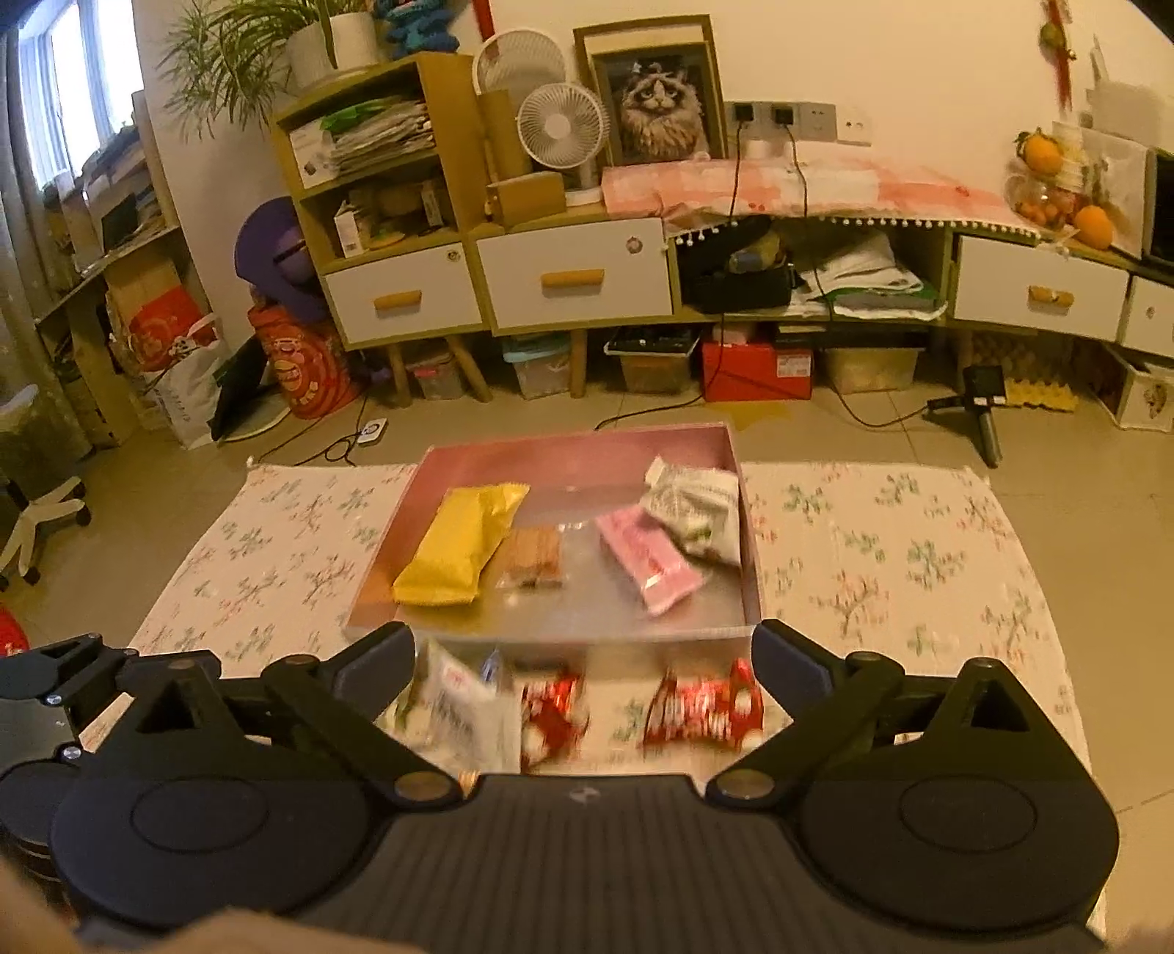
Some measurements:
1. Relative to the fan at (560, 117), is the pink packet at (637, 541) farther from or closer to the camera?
closer
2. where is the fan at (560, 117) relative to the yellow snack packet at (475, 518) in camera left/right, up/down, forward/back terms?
3.1 cm right, 75.7 cm up, 49.6 cm forward
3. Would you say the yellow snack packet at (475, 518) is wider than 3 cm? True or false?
true
